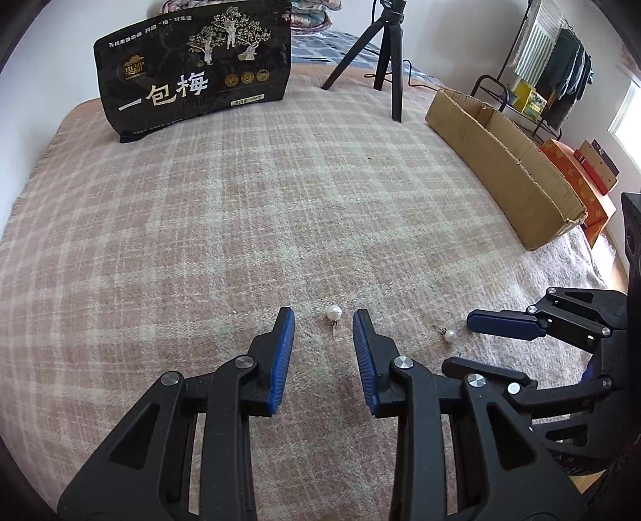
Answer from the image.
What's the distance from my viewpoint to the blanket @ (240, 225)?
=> Around 168 mm
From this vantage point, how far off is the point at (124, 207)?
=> Around 158 mm
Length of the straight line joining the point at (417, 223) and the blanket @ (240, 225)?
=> Around 140 mm
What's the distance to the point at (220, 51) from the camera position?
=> Around 195 mm
